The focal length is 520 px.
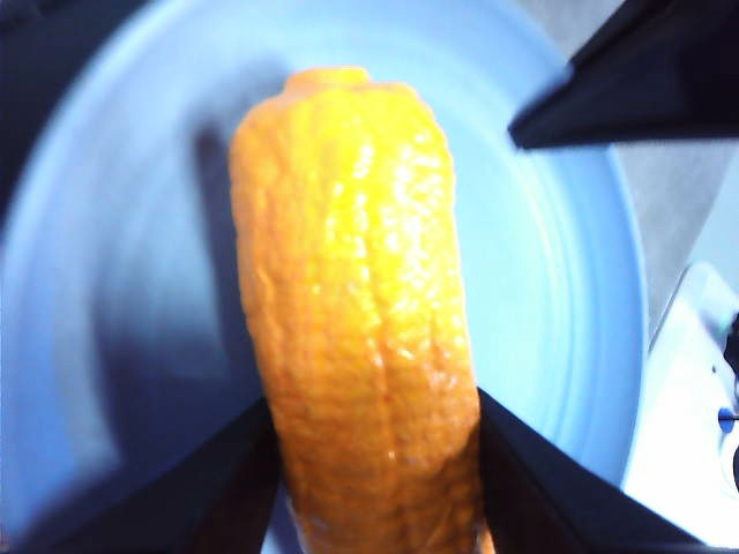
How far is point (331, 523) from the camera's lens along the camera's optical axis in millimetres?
91

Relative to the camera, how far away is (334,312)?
88mm

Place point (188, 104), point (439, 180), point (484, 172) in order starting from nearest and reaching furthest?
point (439, 180), point (188, 104), point (484, 172)

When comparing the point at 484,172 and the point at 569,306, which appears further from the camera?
the point at 569,306

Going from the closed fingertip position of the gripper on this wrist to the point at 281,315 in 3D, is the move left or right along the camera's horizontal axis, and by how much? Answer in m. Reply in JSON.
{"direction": "left", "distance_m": 0.018}

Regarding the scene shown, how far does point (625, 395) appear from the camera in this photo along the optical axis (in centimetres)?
23.6

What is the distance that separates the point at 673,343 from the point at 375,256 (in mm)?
387

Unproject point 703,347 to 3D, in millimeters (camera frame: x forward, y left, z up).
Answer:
(412, -254, -55)

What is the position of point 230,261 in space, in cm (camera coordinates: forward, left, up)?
(13.4, 3.8, 0.4)

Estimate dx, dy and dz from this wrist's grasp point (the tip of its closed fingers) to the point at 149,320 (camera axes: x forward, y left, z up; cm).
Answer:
(0.2, 5.5, 2.0)

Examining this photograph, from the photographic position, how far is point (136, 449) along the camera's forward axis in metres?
0.124

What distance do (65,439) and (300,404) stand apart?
59 millimetres

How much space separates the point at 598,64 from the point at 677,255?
36.5 centimetres

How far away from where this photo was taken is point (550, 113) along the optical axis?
134 millimetres

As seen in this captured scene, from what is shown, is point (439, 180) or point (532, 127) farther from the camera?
point (532, 127)

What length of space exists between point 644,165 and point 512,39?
1.009ft

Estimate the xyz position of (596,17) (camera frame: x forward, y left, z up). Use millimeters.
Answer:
(456, -189, 225)

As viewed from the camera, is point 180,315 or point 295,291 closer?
point 295,291

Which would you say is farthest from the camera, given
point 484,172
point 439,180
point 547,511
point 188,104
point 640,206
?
point 640,206

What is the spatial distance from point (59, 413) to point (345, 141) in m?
0.084

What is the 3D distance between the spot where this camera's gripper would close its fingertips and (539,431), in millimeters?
110

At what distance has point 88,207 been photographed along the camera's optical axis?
0.390ft

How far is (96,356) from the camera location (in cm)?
11.9

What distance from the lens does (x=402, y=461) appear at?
0.295ft

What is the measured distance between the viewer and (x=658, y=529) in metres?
0.069

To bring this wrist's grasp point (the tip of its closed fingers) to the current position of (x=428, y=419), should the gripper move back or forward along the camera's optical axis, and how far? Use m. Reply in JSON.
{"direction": "back", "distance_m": 0.032}
